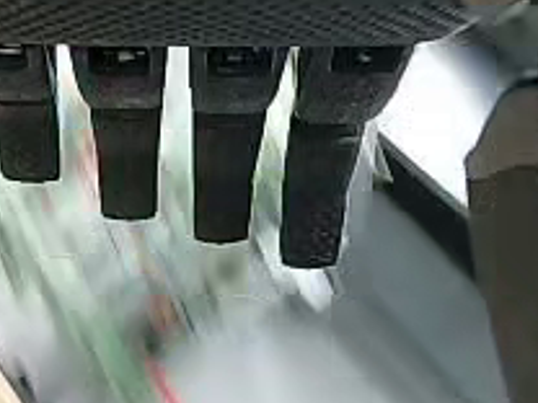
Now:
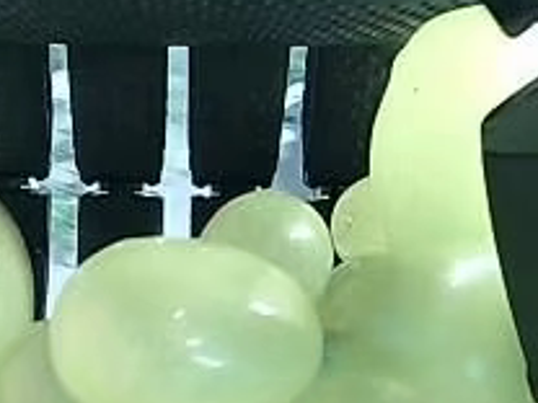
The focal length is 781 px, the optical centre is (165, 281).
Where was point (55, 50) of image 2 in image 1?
on the gripper
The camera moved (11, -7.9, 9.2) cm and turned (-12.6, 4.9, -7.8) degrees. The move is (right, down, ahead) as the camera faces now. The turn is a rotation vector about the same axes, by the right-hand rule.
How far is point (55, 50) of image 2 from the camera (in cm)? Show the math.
Same point in image 1: it moves with the camera, so can't triangulate
Depth: about 10.5 cm
